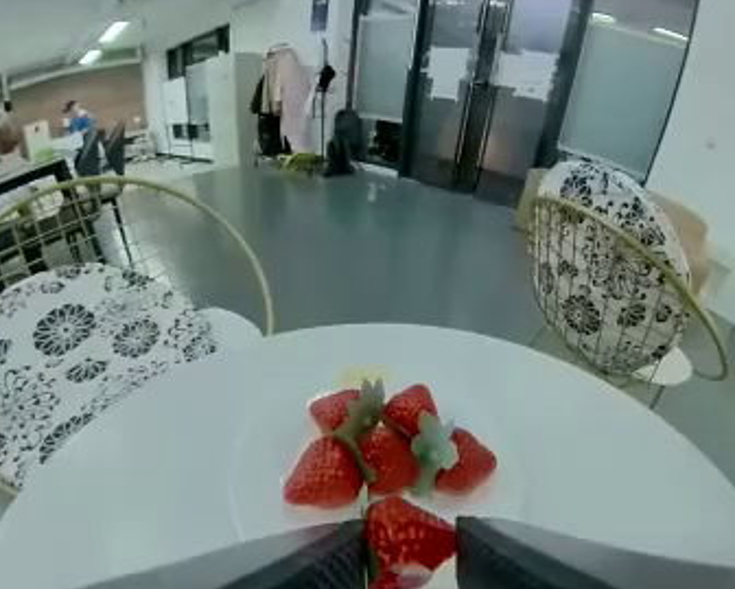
Operator: Would you say the surface at (545, 500) is behind the surface at (567, 193), depth-wise, from the camera's view? (yes/no)
Robot: No
Operator: Is it the case that the surface at (342, 117) lies farther from the camera than the surface at (587, 487)? (yes/no)
Robot: Yes
Operator: I'd like to know the distance between the surface at (342, 117) and the plate located at (267, 463).
Robot: 4075 mm
Operator: Is the camera more than 110 mm away from the plate located at (267, 463)? (yes/no)
Robot: Yes
Operator: So which is further, the surface at (523, 215) or the surface at (259, 452)?
Robot: The surface at (523, 215)
Operator: Need depth of the surface at (160, 456) from the camera.
Robot: 159 mm
Operator: The surface at (545, 500) is how far from the surface at (567, 193)?
Robot: 520 mm
